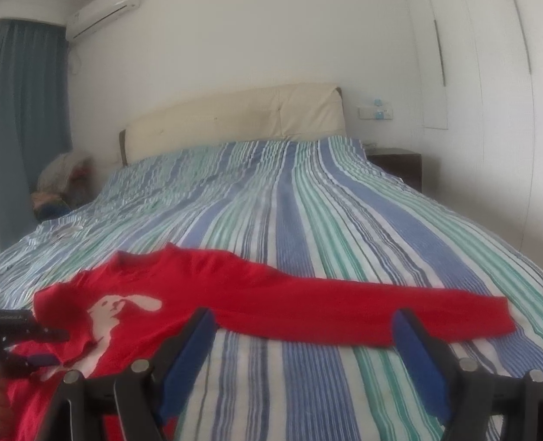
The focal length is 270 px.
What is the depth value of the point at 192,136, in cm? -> It's about 167.9cm away.
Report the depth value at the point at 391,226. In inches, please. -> About 16.9in from the camera.
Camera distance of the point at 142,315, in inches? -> It's 12.1in away.
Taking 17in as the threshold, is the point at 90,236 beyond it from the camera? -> Yes
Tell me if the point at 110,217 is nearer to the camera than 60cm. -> No
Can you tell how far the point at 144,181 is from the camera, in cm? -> About 150.2cm from the camera.
